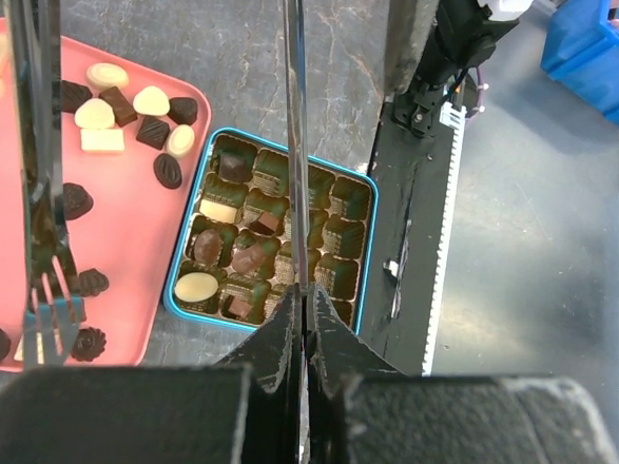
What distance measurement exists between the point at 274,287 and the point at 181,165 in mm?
157

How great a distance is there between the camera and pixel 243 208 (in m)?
0.408

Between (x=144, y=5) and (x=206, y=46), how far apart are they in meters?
0.076

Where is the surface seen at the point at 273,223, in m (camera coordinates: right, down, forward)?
(-0.036, -0.009, 0.413)

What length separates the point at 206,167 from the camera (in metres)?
0.383

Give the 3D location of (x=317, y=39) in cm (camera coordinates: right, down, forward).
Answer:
(1.1, -24.7, 53.5)

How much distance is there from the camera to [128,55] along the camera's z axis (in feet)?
1.430

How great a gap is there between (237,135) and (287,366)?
13.85 inches

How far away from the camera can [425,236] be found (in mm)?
524

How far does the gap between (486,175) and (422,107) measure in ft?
0.457

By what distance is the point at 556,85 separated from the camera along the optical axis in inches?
27.61

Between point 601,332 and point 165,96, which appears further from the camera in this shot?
point 601,332

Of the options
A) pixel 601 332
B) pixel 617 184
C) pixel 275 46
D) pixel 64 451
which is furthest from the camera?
pixel 617 184

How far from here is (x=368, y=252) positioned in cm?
42.0

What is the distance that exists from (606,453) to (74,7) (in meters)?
0.536

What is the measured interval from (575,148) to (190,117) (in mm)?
617

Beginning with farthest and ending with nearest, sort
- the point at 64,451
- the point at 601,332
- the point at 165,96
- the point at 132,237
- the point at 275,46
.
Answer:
the point at 601,332
the point at 275,46
the point at 165,96
the point at 132,237
the point at 64,451

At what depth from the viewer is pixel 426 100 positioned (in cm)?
55.8

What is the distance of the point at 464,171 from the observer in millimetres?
577

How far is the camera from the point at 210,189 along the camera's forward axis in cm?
40.5

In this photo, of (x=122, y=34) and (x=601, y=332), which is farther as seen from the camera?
(x=601, y=332)

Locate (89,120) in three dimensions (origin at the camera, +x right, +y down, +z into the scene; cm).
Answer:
(-20.7, -10.4, 38.8)

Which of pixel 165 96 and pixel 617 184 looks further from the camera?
pixel 617 184
